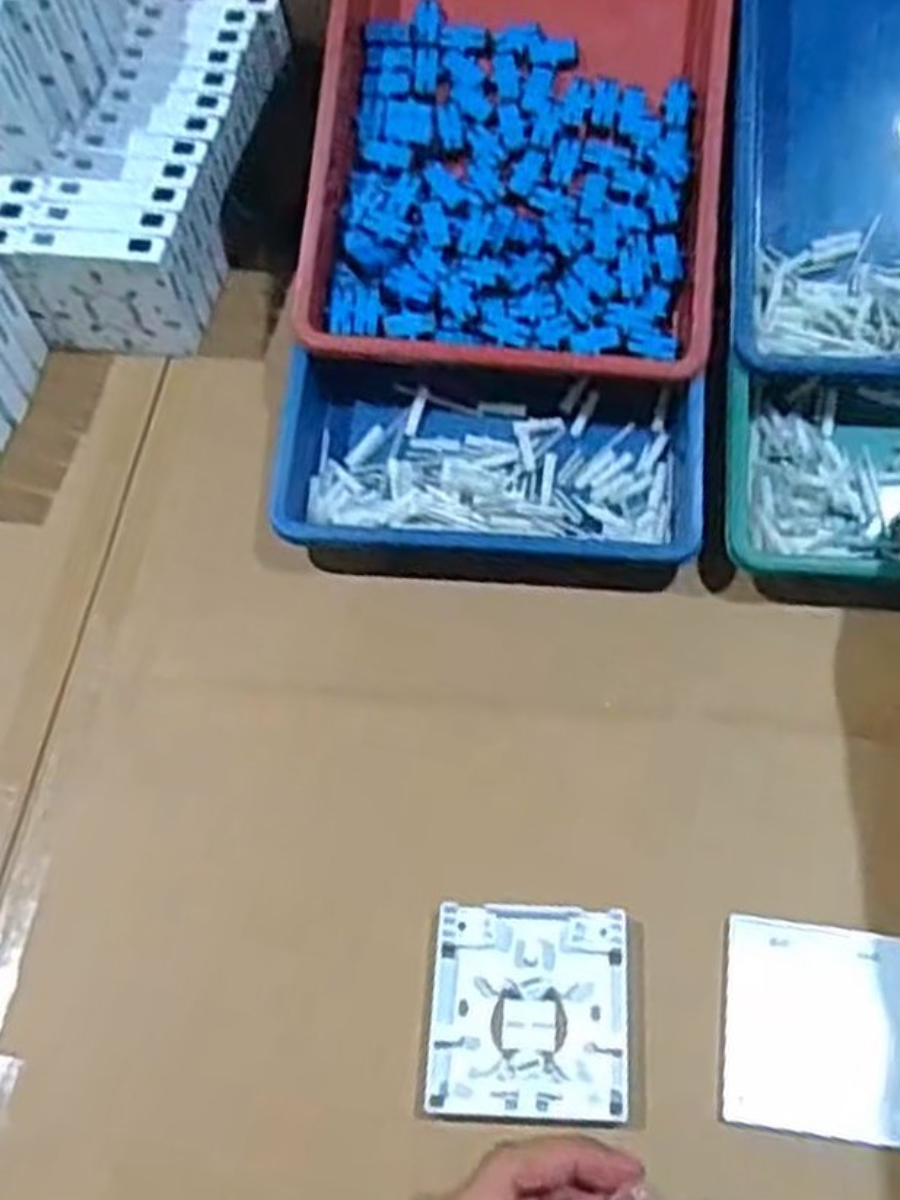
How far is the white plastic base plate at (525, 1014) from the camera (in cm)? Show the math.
Endpoints: (525, 905), (525, 1124)
Actual size: about 9.8 cm
Size in the image = 1124 - 905 = 219 px
Focal length: about 1070 px
Distance from the camera = focal length * actual size / size in the image = 1070 * 9.8 / 219 = 47.9 cm
